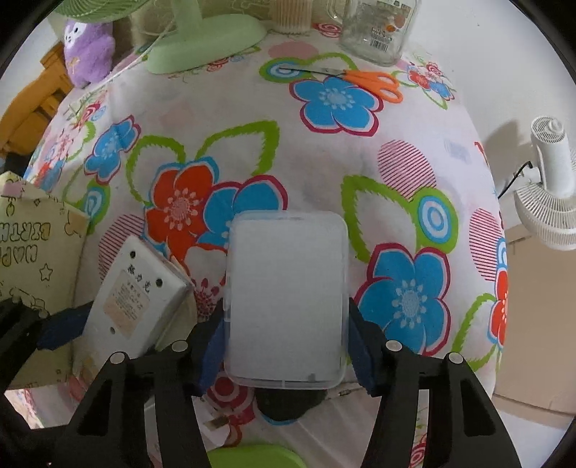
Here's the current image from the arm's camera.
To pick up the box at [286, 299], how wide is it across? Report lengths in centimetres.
5.7 cm

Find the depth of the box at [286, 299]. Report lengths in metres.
0.096 m

